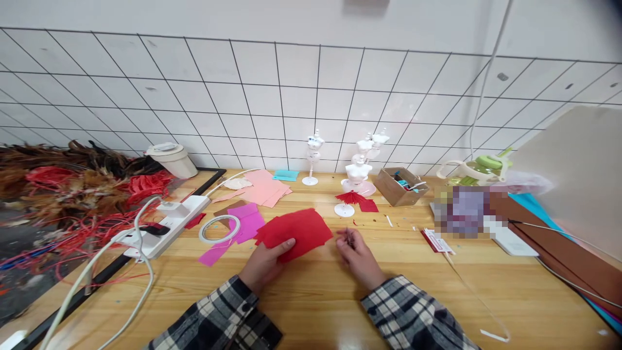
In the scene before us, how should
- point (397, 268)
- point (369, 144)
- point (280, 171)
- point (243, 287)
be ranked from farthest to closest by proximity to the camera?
point (280, 171) > point (369, 144) > point (397, 268) > point (243, 287)

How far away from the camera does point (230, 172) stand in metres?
0.635

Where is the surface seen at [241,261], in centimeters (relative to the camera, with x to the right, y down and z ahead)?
(-16.8, 25.0, 34.0)

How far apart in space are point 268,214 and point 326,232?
223mm

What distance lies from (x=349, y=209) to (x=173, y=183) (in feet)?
2.117

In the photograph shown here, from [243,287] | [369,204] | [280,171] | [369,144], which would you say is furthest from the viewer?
[280,171]

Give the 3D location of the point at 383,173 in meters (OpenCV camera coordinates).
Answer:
(0.239, -0.020, 0.538)

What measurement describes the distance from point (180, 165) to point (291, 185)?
387 millimetres

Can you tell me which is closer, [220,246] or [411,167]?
[220,246]

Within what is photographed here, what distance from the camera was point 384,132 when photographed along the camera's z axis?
0.484 m

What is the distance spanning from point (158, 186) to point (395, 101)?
79.2 cm

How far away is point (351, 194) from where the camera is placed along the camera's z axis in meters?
0.388

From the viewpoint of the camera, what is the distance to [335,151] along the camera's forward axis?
57.5cm

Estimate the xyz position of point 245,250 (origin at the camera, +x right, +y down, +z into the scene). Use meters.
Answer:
(-0.170, 0.231, 0.361)

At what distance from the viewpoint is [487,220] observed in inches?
20.09

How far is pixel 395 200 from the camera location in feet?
1.636

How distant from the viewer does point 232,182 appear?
55.0 cm

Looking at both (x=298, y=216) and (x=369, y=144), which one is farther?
(x=369, y=144)

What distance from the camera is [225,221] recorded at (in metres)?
0.423

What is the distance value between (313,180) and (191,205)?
1.288ft

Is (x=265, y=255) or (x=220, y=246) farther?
(x=220, y=246)

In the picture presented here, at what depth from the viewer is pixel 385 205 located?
0.513 metres

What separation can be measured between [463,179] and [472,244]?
0.833 feet
